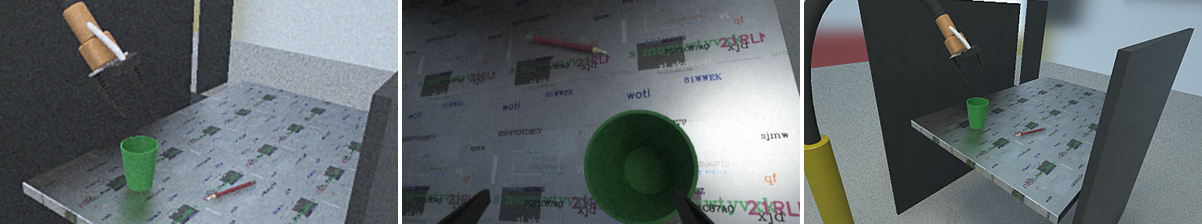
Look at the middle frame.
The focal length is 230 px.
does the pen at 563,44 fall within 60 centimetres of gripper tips Yes
